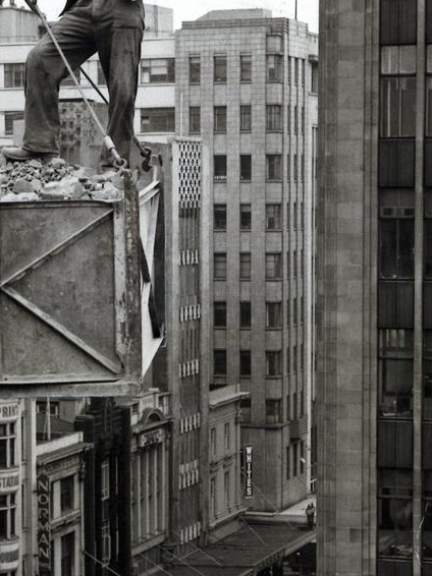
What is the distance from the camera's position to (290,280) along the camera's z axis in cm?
3177

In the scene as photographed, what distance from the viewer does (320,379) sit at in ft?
78.0

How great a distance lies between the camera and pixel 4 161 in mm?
10431

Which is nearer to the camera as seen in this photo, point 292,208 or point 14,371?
point 14,371

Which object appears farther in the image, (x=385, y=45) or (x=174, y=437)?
(x=174, y=437)

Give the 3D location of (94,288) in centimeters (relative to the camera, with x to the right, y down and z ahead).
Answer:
(-59, 0, 983)

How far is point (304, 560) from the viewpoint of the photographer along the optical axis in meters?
40.2

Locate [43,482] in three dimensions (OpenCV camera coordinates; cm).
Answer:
(-275, 310, 3211)

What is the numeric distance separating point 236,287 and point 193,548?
19.0ft

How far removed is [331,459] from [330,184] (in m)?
3.23

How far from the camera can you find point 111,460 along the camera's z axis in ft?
110

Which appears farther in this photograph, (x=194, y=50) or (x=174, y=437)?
(x=174, y=437)

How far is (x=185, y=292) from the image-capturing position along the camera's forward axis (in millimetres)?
30925

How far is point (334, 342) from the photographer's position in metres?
23.6

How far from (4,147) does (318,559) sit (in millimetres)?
14320

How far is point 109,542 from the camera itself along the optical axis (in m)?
34.3

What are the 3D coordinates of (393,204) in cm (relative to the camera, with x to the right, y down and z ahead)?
(209, -99, 2376)

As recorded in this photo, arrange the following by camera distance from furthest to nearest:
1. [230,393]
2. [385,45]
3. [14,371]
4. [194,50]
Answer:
[230,393], [194,50], [385,45], [14,371]

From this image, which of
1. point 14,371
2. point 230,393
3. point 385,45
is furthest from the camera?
point 230,393

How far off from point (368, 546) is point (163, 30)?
22.6 feet

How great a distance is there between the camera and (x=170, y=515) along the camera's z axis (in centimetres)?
3567

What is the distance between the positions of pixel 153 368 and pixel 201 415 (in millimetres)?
1204

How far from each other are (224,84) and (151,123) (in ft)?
6.11
